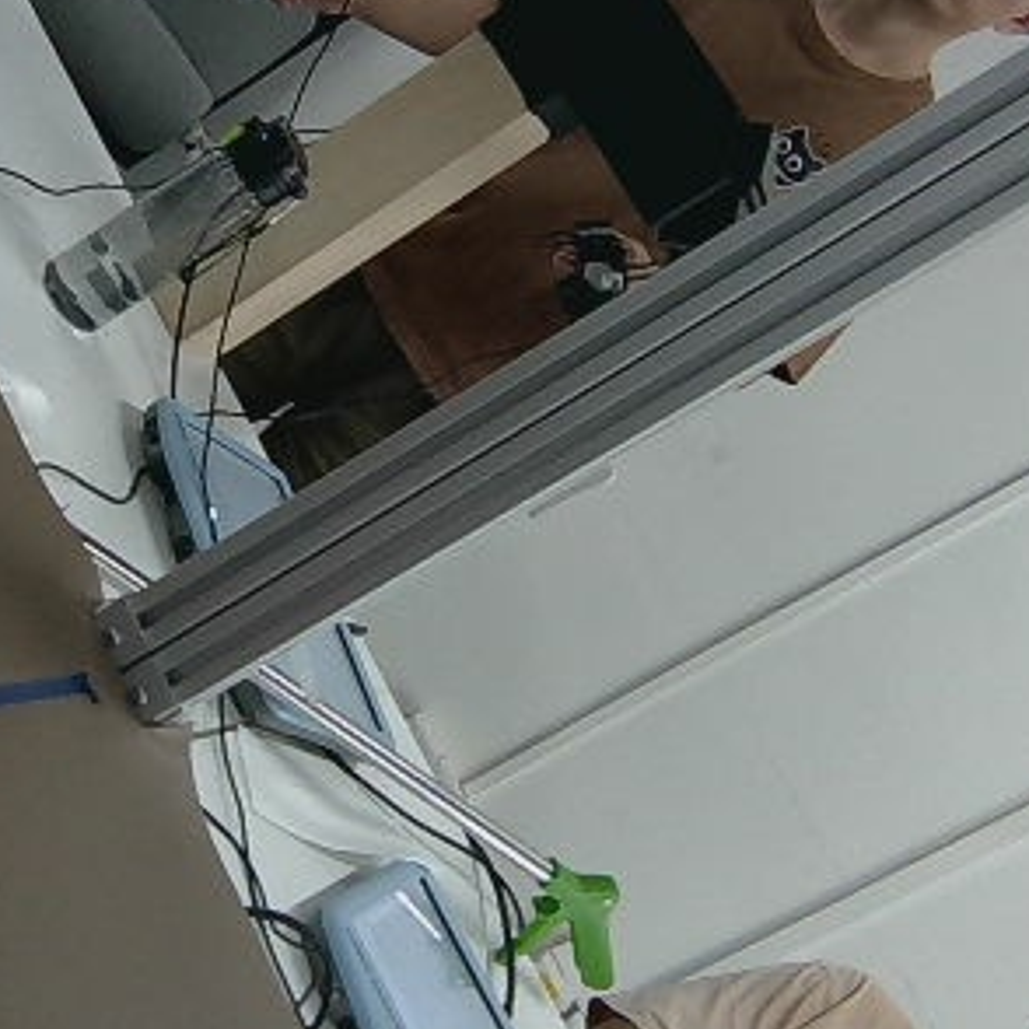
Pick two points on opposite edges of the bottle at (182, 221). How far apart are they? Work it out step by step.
Real span ≈ 24.0 cm
Edge pixels: (60, 306), (300, 141)
Span in the image = √((300 - 60)² + (306 - 141)²) = 291 px
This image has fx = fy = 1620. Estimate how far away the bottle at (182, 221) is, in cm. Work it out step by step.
Depth = focal length · real span / span in the image = 1620 · 24.0 / 291 = 133.6 cm
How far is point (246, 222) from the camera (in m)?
1.307
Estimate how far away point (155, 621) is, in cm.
80.6
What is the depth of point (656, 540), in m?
2.670
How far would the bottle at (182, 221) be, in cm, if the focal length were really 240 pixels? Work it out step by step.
Depth = focal length · real span / span in the image = 240 · 24.0 / 291 = 19.8 cm
